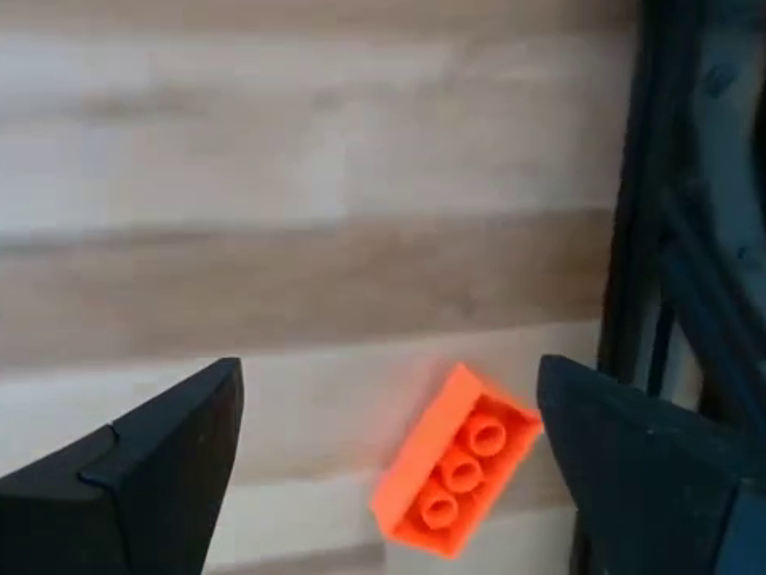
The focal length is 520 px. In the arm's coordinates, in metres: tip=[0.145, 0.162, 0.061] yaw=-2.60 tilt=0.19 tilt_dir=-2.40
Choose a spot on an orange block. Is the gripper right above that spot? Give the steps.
Orange block: at (466, 448)
Spot straight below the gripper: (335, 275)
Error right in the picture ≈ 0.045 m
Error up in the picture ≈ -0.062 m
Picture right, in the arm's axes = (cos(yaw), sin(yaw)) = (cos(-2.60), sin(-2.60)) = (-0.857, -0.516)
Picture up, in the arm's axes = (-sin(yaw), cos(yaw)) = (0.516, -0.857)
Move = error right × picture right + error up × picture up = 0.045 × (-0.857, -0.516) + (-0.062) × (0.516, -0.857) = (-0.071, 0.030) m
Target = tip + move = (0.145, 0.162) + (-0.071, 0.030) = (0.074, 0.192) m
Length of the move = √((-0.071)² + 0.030²) = 0.077 m
Lined up (within 0.02 m)? 0.077 ≥ 0.02, so no
